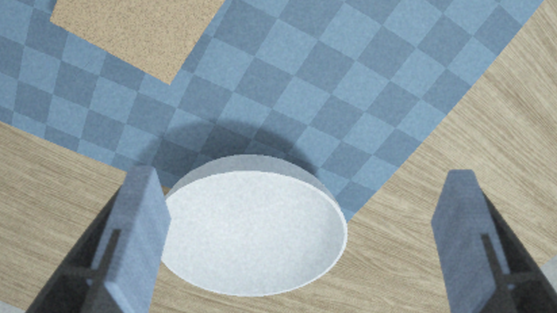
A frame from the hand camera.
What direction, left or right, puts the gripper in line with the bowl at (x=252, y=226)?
Left
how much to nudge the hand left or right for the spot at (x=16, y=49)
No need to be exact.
25 cm left
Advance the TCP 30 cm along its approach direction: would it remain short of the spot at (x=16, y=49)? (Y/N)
N
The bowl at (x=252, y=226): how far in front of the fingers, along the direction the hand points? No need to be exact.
~22 cm
